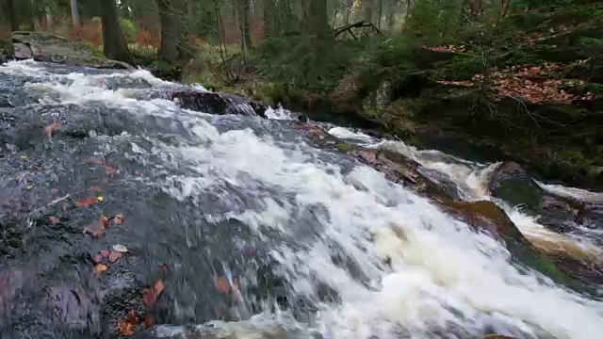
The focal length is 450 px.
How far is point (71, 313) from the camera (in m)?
2.76
